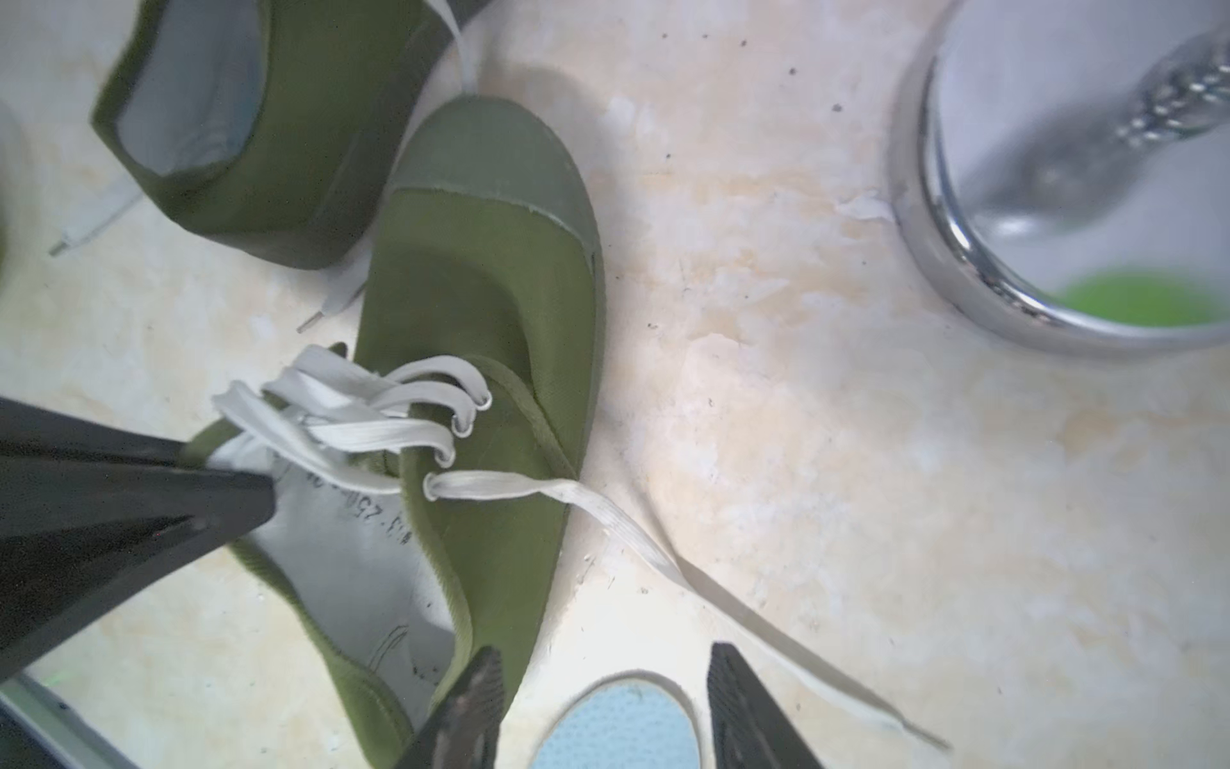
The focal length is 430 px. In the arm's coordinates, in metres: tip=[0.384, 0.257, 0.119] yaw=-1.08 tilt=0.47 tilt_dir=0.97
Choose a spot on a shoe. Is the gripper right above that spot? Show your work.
Shoe: pixel (284, 172)
Spot straight below the gripper: (663, 509)
Error right in the picture ~ -0.144 m
Error up in the picture ~ 0.131 m
Picture right, in the arm's axes = (cos(yaw), sin(yaw)) = (cos(-1.08), sin(-1.08)) = (0.471, -0.882)
Picture up, in the arm's axes = (-sin(yaw), cos(yaw)) = (0.882, 0.471)
Move = error right * picture right + error up * picture up = -0.144 * (0.471, -0.882) + 0.131 * (0.882, 0.471) = (0.048, 0.189) m
Goal = tip + move = (0.384, 0.257) + (0.048, 0.189) = (0.432, 0.446) m
Length of the move = sqrt(0.048**2 + 0.189**2) = 0.195 m
Lined up (within 0.02 m)? 0.195 >= 0.02, so no
